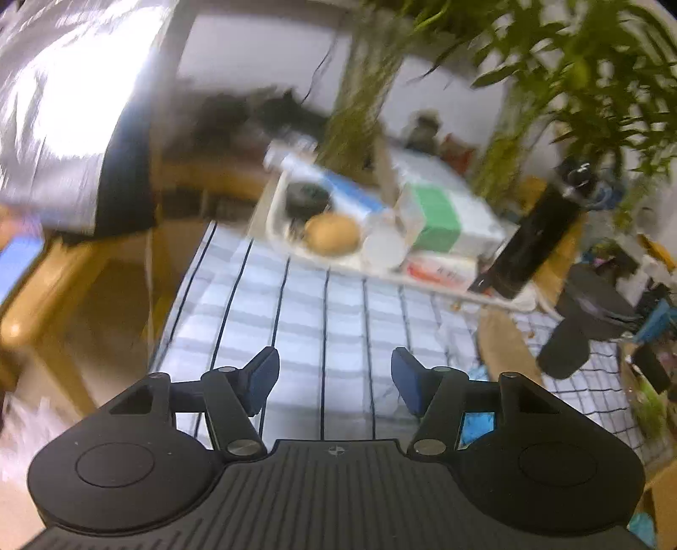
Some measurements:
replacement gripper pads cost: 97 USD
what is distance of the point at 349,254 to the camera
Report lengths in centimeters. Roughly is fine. roughly 38 cm
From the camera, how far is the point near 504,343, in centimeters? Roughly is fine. roughly 33 cm
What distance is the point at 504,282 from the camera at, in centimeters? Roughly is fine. roughly 44 cm
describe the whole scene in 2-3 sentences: A black two-fingered gripper is open over a table with a white and blue-grey checked cloth. A white tray of mixed items sits toward the back, with green plants in clear vases behind it. The right side is cluttered with dark and coloured objects, and a shiny silver sheet-like item hangs at the upper left.
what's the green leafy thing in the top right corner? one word Plant
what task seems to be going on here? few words Unclear, maybe tabletop pick-and-place; gripper is empty
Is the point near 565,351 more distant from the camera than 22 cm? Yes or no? yes
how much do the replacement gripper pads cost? The replacement gripper pads cost 97 USD.
